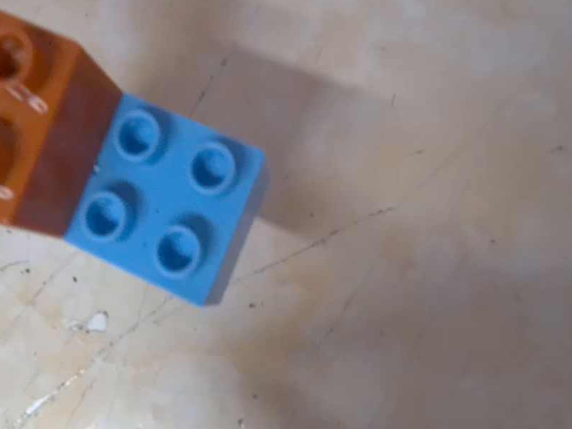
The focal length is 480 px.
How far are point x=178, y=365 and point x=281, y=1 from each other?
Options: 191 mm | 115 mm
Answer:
115 mm
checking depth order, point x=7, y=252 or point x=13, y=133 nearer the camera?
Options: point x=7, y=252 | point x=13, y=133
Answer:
point x=13, y=133
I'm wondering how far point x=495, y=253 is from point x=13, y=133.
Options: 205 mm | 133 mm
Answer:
133 mm
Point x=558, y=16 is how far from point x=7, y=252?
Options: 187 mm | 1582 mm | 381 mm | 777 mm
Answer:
187 mm
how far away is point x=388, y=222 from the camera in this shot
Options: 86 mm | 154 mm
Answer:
154 mm
